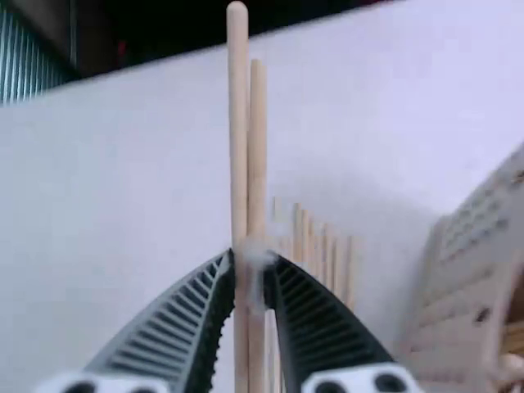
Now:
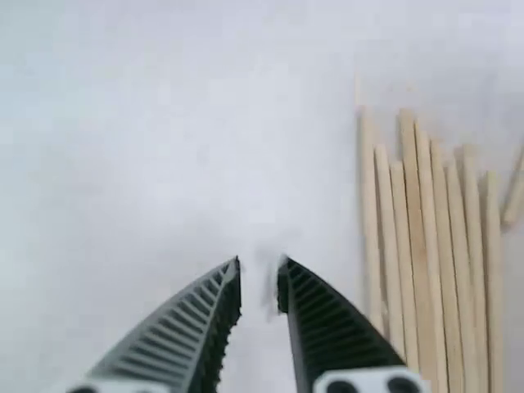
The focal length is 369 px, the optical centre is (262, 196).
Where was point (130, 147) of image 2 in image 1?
[139, 212]
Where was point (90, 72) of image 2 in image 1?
[114, 162]
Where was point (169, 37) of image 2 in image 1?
[168, 143]
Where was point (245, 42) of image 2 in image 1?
[216, 150]
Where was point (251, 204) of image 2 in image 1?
[214, 249]
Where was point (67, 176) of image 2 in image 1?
[95, 229]
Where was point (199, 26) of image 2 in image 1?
[188, 138]
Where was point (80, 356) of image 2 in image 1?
[97, 346]
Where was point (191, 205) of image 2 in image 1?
[176, 249]
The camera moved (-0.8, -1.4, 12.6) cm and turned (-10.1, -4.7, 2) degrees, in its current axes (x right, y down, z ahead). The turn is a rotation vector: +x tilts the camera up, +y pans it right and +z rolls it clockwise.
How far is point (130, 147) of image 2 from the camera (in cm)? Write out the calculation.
Match in image 1: (139, 212)
Lens distortion: small
Without the rotation = (139, 212) rotated by (10.1, 4.7, -2) degrees = (171, 151)
Disparity in x = 171 - 130 = 41 px
Pixels from centre = 171 - 262 = -91 px
Depth = (focal length * move right - pixels from centre * move ahead) / disparity = (369 * (-0.8) - (-91) * 12.6) / 41 = (-295.2 - (-1146.6)) / 41 = 851.4 / 41 = 20.8 cm
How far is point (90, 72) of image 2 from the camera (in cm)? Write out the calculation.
Match in image 1: (114, 162)
Lens distortion: small
Without the rotation = (114, 162) rotated by (10.1, 4.7, -2) degrees = (142, 101)
Disparity in x = 142 - 90 = 52 px
Pixels from centre = 142 - 262 = -120 px
Depth = (focal length * move right - pixels from centre * move ahead) / disparity = (369 * (-0.8) - (-120) * 12.6) / 52 = (-295.2 - (-1512)) / 52 = 1216.8 / 52 = 23.4 cm
